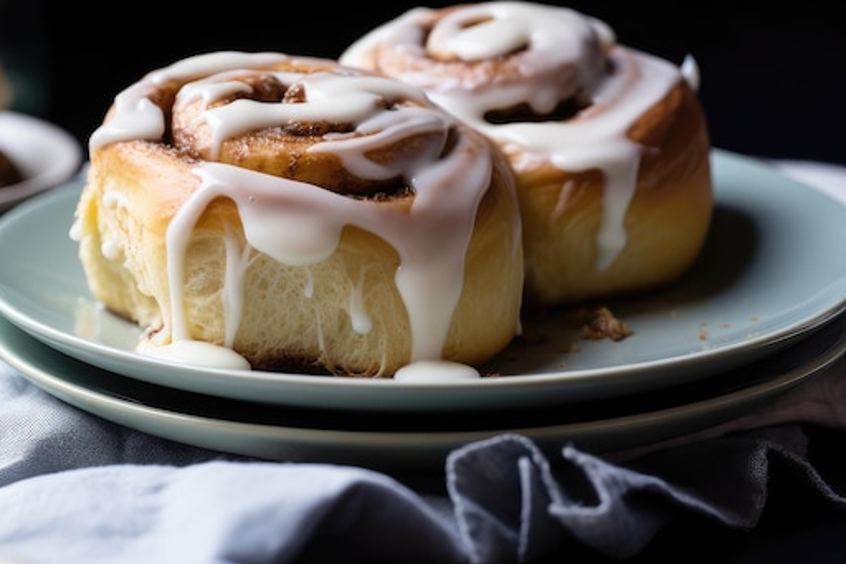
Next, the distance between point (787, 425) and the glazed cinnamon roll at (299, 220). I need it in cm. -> My estimate is 11.1 centimetres.
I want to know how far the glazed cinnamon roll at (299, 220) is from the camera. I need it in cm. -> Somewhere near 45.8 centimetres.
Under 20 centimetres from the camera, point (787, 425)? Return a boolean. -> false
